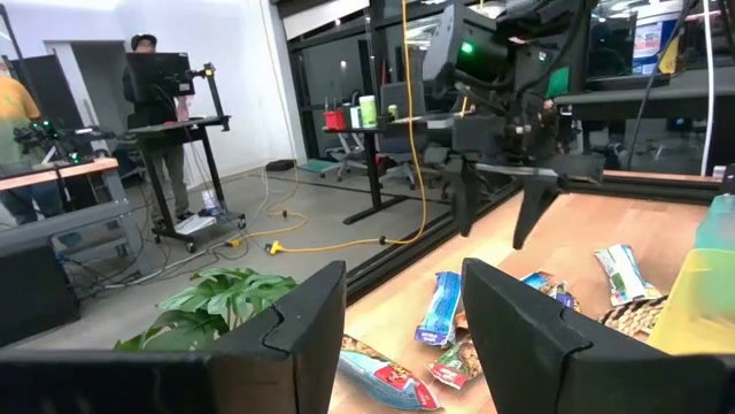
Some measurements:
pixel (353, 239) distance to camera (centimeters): 290
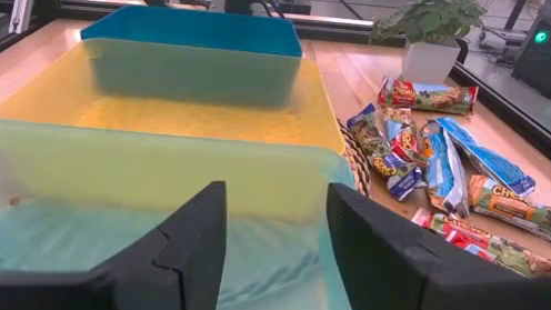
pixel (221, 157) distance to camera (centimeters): 24
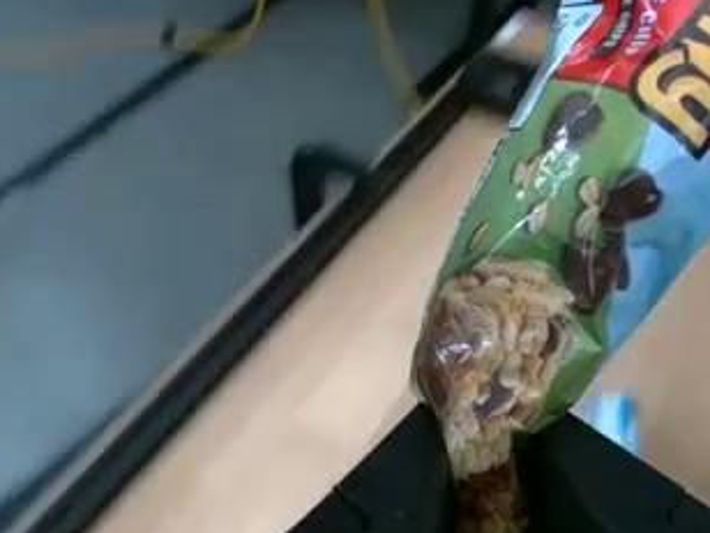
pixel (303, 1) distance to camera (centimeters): 271
